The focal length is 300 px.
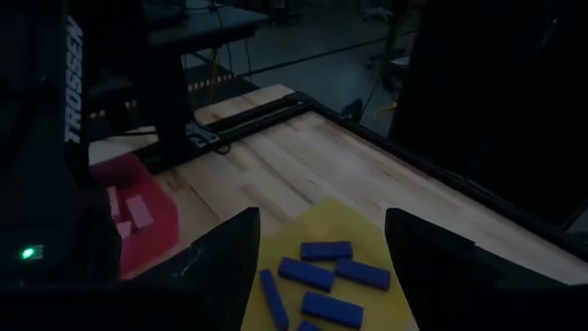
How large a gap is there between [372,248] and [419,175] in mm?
231

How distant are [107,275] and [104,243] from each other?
21 mm

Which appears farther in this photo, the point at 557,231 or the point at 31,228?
the point at 557,231

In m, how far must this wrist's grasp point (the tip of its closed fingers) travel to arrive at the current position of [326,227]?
0.390

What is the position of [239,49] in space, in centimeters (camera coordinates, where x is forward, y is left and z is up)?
(348.5, 67.6, 137.7)

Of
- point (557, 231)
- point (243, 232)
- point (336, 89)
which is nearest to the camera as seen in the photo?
point (243, 232)

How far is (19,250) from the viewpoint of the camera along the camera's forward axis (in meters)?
0.167

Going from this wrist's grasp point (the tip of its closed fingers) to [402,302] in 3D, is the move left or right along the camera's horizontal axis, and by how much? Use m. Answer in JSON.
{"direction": "right", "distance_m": 0.131}

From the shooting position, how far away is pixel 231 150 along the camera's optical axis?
2.114 feet

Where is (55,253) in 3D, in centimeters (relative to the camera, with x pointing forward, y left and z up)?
(17.0, 14.0, -5.0)

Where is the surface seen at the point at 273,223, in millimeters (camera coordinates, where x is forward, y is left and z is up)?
(491, 39, -94)

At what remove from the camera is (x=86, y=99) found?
21.8 cm

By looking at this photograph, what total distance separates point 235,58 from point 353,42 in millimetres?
1640

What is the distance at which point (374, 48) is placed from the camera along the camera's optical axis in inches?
151.58

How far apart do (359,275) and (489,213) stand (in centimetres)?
29.9

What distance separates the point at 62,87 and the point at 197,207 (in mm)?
343

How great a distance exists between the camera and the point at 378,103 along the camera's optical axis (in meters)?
2.647

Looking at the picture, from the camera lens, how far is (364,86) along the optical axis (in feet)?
9.533

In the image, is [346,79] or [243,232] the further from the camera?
[346,79]

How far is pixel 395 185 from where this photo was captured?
585 mm

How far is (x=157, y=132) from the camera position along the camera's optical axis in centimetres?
56.9

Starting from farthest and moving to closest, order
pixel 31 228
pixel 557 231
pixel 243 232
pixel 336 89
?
pixel 336 89
pixel 557 231
pixel 31 228
pixel 243 232

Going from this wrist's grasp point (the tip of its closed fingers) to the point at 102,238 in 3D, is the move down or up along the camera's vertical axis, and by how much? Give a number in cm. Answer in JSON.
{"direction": "down", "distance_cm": 3.0}

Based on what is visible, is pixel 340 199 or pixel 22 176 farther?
pixel 340 199

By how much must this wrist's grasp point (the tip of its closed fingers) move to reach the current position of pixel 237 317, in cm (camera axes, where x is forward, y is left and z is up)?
(-2.9, 2.7, -2.2)

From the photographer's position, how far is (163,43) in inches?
30.01

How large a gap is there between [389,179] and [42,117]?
53.9 cm
